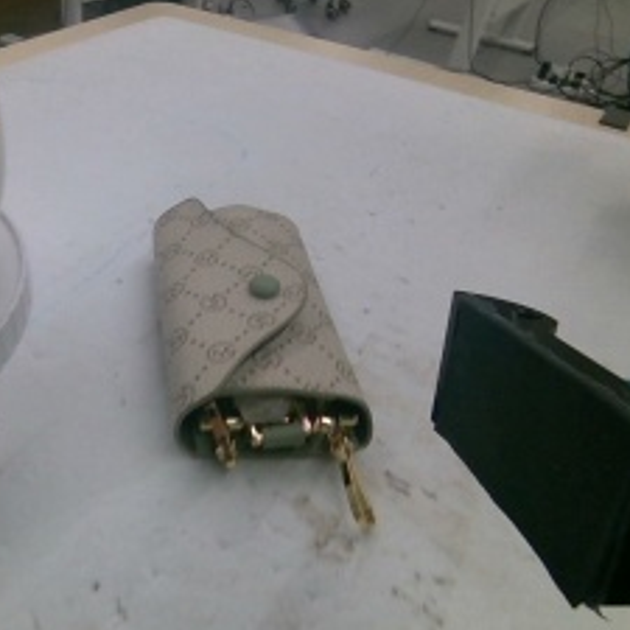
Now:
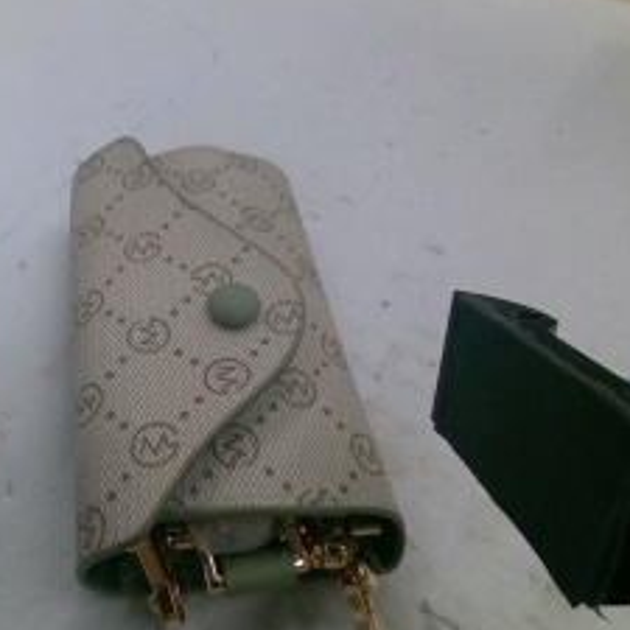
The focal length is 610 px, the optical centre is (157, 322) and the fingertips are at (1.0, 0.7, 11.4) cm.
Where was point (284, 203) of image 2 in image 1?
[294, 240]
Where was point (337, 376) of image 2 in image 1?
[328, 332]
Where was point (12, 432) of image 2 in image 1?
[121, 373]
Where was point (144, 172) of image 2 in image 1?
[204, 218]
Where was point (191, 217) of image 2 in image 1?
[237, 241]
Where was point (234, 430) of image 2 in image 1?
[266, 350]
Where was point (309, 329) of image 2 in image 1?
[310, 304]
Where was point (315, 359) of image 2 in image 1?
[314, 321]
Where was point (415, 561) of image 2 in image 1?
[382, 450]
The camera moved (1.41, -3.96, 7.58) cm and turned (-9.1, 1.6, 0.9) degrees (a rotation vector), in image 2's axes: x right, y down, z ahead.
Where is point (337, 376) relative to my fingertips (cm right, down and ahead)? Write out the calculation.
Match in image 1: (328, 332)
Lens distortion: small
Without the rotation = (328, 332) rotated by (9.1, -1.6, -0.9) degrees = (311, 232)
Shift in y = 232 − 376 = -144 px
Pixels from centre = 232 − 322 = -90 px
Depth = (focal length × move down − pixels from centre × move ahead) ÷ shift = (610 × (-3.96) − (-90) × 7.58) ÷ (-144) = (-2415.6 − (-682.2)) ÷ (-144) = -1733.4 ÷ (-144) = 12.0 cm
Right of the camera = (x − centre x) × depth ÷ focal length = (337 − 157) × 12.0 ÷ 610 = 3.5 cm
Down from the camera = (y − centre y) × depth ÷ focal length = (376 − 322) × 12.0 ÷ 610 = 1.1 cm
Offset = (right, down, depth) − fingertips = (3.5, 1.1, 12.0) − (1.0, 0.7, 11.4) = (2.5, 0.4, 0.6) cm
Between the fingers? maybe
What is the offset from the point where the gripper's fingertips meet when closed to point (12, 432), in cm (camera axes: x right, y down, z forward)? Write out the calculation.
Match in image 1: (121, 373)
Lens distortion: small
Without the rotation = (121, 373) rotated by (9.1, -1.6, -0.9) degrees = (104, 277)
Shift in y = 277 − 432 = -155 px
Pixels from centre = 277 − 322 = -45 px
Depth = (focal length × move down − pixels from centre × move ahead) ÷ shift = (610 × (-3.96) − (-45) × 7.58) ÷ (-155) = (-2415.6 − (-341.1)) ÷ (-155) = -2074.5 ÷ (-155) = 13.4 cm
Right of the camera = (x − centre x) × depth ÷ focal length = (12 − 157) × 13.4 ÷ 610 = -3.2 cm
Down from the camera = (y − centre y) × depth ÷ focal length = (432 − 322) × 13.4 ÷ 610 = 2.4 cm
Offset = (right, down, depth) − fingertips = (-3.2, 2.4, 13.4) − (1.0, 0.7, 11.4) = (-4.2, 1.7, 2.0) cm
Between the fingers? no
